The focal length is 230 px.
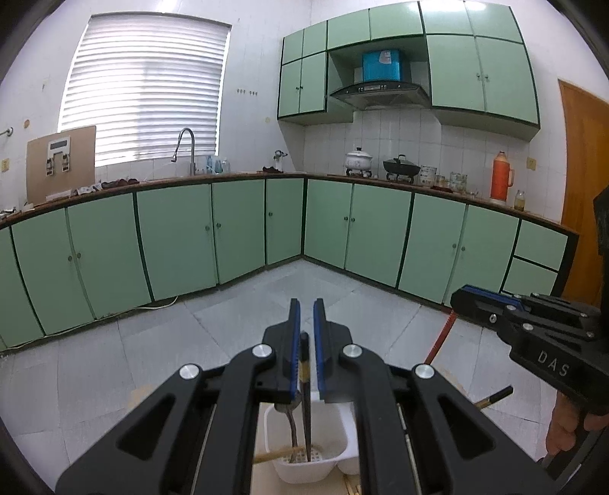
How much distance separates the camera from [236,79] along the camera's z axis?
5.464 feet

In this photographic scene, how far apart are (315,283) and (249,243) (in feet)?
1.858

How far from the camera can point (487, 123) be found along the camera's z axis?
1057 mm

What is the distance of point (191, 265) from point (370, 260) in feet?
4.050

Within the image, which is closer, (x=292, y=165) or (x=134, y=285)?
(x=134, y=285)

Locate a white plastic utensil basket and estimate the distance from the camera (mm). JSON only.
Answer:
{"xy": [344, 443], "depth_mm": 151}

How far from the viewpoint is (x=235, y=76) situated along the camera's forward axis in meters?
1.644

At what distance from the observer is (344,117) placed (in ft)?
6.374

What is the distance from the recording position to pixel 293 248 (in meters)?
2.055

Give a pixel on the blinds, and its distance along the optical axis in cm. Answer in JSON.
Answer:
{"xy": [144, 88], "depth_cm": 113.0}

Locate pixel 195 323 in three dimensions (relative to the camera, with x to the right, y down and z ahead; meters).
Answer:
(-0.624, 0.411, 1.172)

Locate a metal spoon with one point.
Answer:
[293, 430]

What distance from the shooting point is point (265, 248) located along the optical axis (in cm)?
180.1

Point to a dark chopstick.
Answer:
(305, 380)

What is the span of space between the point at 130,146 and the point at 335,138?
1.932 metres

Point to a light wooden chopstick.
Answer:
[274,454]

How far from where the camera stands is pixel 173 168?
5.120ft

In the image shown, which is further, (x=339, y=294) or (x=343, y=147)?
(x=343, y=147)

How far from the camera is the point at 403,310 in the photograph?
1.393m

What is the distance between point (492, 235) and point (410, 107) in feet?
4.306

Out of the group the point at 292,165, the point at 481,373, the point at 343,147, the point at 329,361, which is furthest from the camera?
the point at 292,165

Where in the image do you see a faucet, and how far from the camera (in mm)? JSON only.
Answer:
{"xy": [193, 154], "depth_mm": 1517}

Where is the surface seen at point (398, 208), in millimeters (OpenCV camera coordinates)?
(607, -272, 1435)
